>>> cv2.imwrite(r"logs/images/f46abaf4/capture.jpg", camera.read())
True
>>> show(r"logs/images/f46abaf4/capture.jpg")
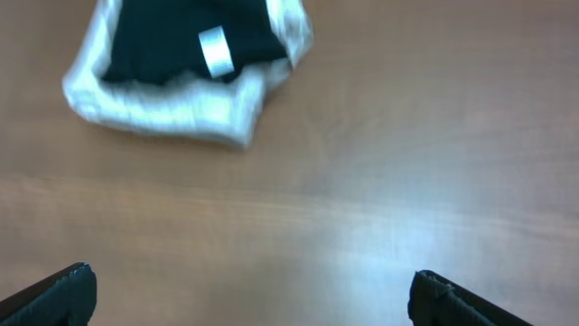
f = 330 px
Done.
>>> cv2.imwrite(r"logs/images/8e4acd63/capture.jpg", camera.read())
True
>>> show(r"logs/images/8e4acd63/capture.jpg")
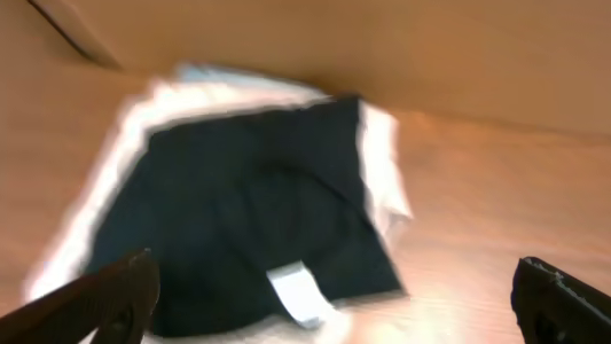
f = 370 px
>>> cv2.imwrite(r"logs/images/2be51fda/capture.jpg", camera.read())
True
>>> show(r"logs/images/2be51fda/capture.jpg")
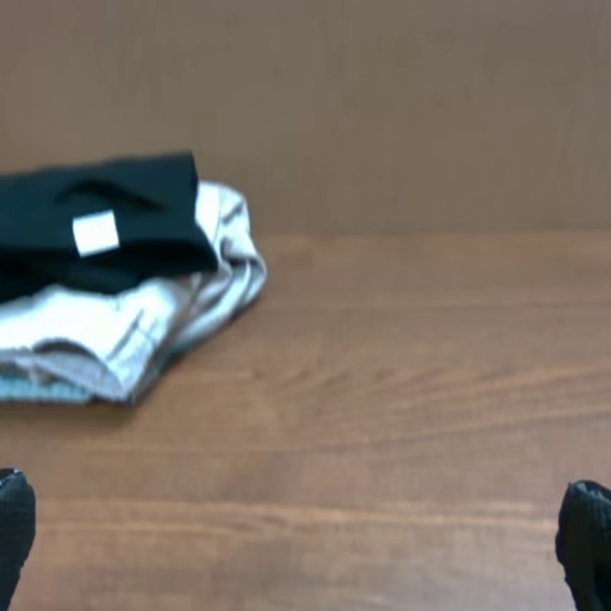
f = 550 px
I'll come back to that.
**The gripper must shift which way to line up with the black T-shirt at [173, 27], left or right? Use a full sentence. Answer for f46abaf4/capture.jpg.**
Horizontally, the black T-shirt at [173, 27] is offset from the gripper to the left.

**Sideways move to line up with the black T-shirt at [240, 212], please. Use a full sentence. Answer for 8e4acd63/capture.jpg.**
The TCP must translate sideways to align with the black T-shirt at [240, 212], by 3 inches left.

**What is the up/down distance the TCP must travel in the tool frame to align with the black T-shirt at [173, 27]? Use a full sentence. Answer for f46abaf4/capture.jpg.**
Looking through the wrist camera, the vertical separation between the gripper's forward line and the black T-shirt at [173, 27] is 2 inches up.

